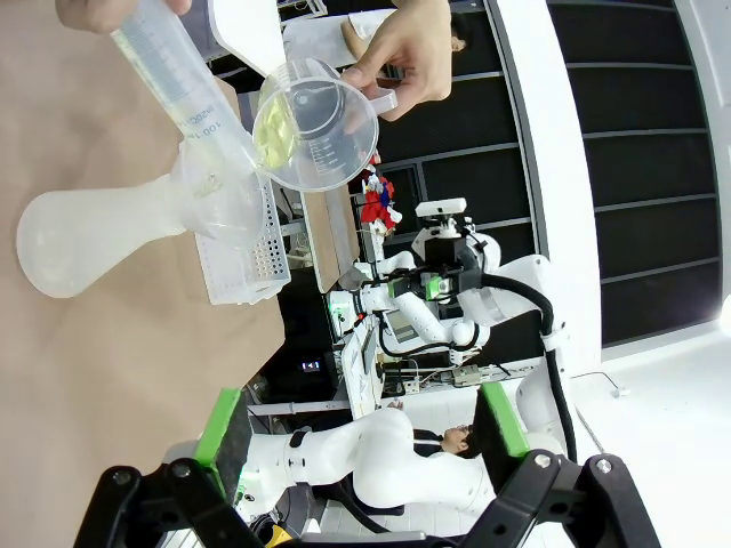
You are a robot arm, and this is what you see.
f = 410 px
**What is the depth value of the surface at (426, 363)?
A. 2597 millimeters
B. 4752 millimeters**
B.

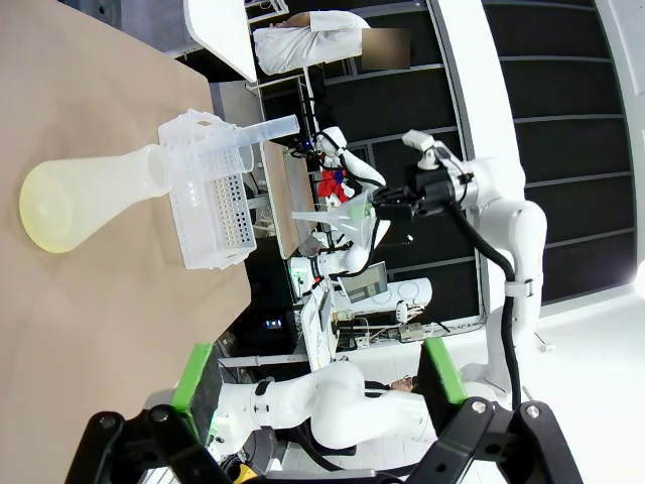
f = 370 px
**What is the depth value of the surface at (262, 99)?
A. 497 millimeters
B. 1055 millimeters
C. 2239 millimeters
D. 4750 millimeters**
D.

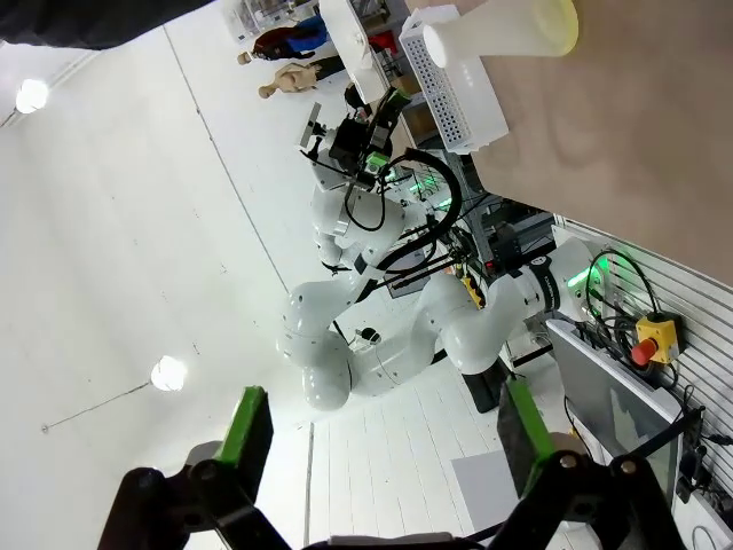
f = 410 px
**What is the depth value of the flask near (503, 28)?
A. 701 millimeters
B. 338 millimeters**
B.

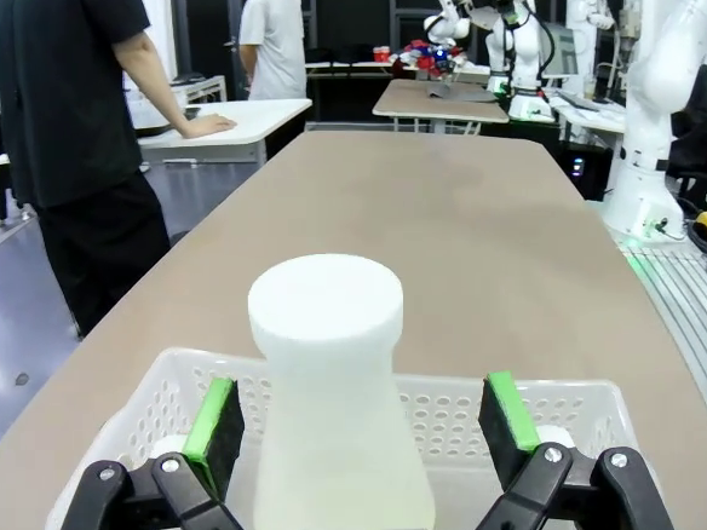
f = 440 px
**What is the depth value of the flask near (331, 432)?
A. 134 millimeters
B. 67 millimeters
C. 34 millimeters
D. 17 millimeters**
A.

